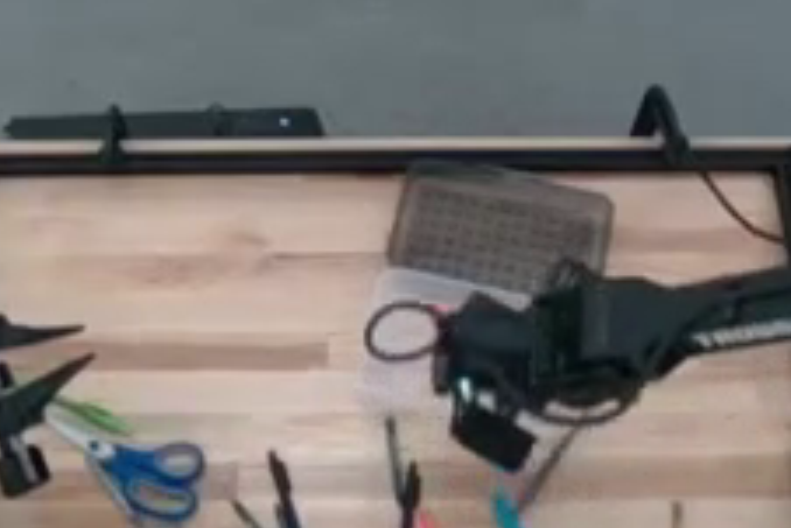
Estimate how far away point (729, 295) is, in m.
0.730
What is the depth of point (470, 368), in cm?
81.9
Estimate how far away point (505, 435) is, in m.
0.935
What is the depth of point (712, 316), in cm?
73.1
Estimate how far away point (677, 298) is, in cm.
75.1
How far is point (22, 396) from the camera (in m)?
0.830
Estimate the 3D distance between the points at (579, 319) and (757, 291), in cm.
12.1
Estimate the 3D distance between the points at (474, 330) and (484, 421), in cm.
14.7
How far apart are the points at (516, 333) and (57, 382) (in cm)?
34.3
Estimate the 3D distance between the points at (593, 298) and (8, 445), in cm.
44.9
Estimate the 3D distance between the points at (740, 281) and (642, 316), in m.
0.067
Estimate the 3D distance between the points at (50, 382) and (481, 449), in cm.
35.2
